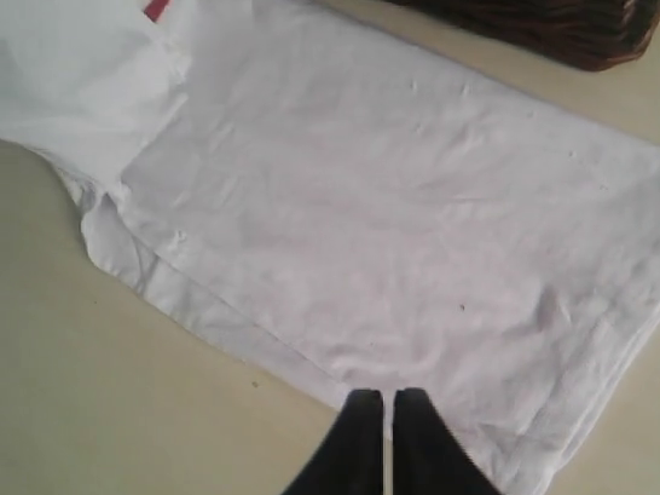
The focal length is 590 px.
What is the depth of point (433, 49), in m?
0.388
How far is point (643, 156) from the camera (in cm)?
34.3
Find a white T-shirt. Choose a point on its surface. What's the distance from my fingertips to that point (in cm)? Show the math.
Where the fingertips would meet: pixel (390, 435), depth ≈ 12.0 cm
White T-shirt: pixel (399, 218), depth ≈ 37.9 cm
Ahead = object depth − fingertip depth = 37.9 − 12.0 = 25.9 cm
Right of the fingertips ≈ 0.9 cm
Down from the fingertips ≈ -6.5 cm
Distance = √(ahead² + right² + down²) = √(25.9² + 0.9² + (-6.5)²) = 26.7 cm
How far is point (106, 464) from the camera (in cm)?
42.4
